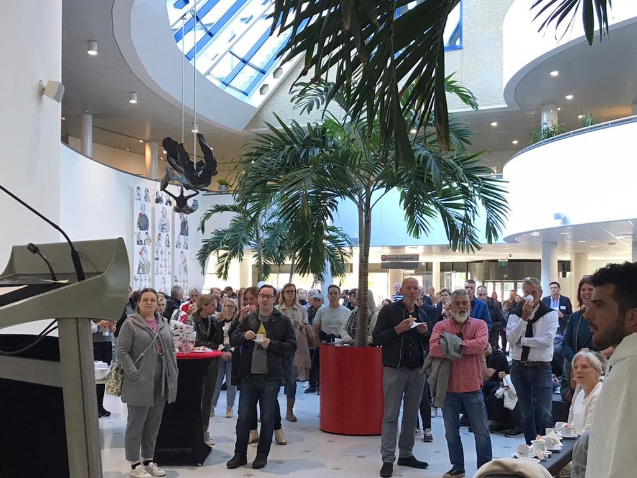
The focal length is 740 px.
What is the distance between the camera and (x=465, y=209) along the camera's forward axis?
8.05 metres

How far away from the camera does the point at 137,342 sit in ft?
20.0

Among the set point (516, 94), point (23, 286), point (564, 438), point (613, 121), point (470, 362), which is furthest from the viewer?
point (516, 94)

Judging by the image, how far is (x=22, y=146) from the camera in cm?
508

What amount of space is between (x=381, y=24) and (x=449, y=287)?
2402 centimetres

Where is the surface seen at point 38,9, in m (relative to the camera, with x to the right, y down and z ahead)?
(-1.99, -1.62, 5.33)

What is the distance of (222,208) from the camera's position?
17199mm

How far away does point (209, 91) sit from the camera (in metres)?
20.7

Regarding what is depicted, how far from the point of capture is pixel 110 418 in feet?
29.7

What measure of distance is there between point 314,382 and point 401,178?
5.41 metres

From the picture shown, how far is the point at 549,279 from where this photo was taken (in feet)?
58.5

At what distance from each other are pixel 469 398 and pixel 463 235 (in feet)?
8.13

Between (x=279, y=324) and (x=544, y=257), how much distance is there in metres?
12.5

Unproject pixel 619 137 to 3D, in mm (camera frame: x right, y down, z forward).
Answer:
(5307, -1782, 13222)

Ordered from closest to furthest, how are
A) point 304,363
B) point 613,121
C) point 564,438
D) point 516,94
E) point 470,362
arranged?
1. point 564,438
2. point 470,362
3. point 304,363
4. point 613,121
5. point 516,94

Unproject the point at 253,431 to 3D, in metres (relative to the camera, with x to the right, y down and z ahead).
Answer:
(-0.72, 2.13, 8.06)

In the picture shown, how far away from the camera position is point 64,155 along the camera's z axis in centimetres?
1512

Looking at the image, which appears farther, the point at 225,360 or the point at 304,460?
the point at 225,360

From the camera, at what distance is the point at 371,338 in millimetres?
8008

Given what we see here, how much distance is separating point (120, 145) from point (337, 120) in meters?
18.9

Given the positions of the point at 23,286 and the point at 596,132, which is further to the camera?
the point at 596,132

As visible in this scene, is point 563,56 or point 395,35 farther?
point 563,56

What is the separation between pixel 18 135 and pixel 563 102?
55.5 feet
